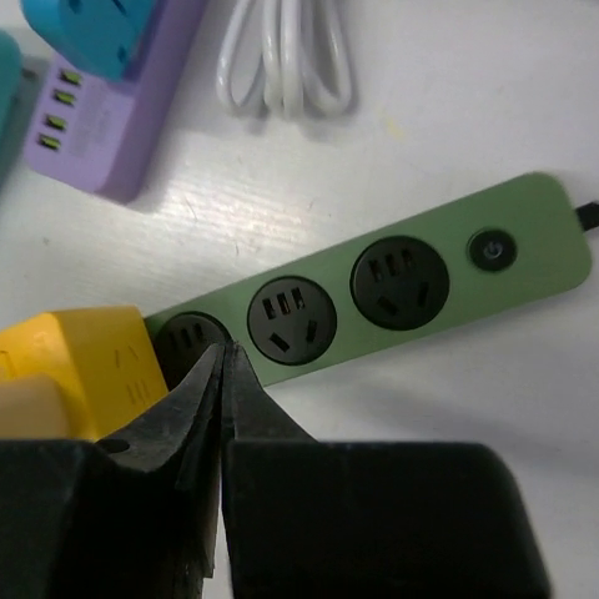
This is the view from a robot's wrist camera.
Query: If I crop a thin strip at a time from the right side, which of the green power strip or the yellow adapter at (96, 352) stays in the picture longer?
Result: the yellow adapter
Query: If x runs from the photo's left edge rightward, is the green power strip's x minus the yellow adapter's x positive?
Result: yes
